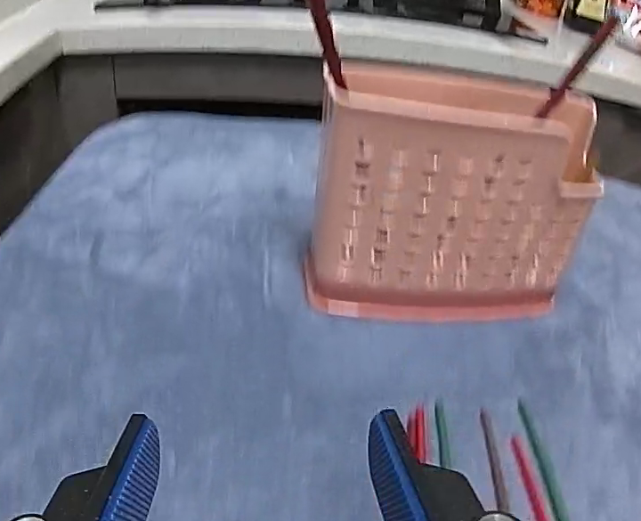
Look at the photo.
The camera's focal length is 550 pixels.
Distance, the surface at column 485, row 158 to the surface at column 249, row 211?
21.0 centimeters
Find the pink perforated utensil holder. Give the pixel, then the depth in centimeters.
column 447, row 200, 31.2 centimeters
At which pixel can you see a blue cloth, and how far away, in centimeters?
column 169, row 326, 33.2 centimeters
